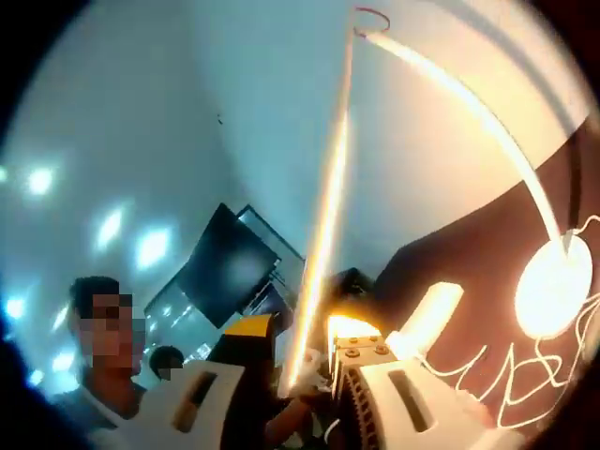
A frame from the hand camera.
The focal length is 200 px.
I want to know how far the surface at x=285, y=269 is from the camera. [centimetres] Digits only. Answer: 273.5
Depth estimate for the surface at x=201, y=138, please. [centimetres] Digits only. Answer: 146.0
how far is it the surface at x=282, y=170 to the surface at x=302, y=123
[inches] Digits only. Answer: 20.7
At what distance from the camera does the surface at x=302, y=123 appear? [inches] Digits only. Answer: 34.4
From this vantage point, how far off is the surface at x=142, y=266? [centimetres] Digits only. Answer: 177.9
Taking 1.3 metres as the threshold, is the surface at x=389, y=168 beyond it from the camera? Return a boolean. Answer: False
